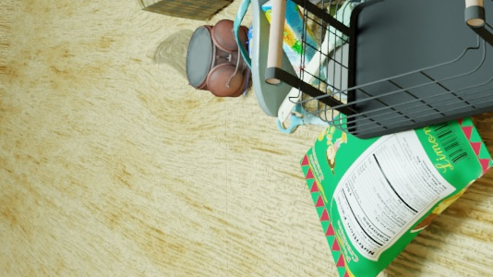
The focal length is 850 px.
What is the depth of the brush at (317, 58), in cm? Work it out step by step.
Edge pixels: (356, 2), (279, 126)
Physical size across the line of sight ≈ 18.5 cm
Apparent size = √((356 − 279)² + (126 − 2)²) = 146 px
Distance from the camera = focal length × physical size ÷ apparent size = 850 × 18.5 ÷ 146 = 107.7 cm
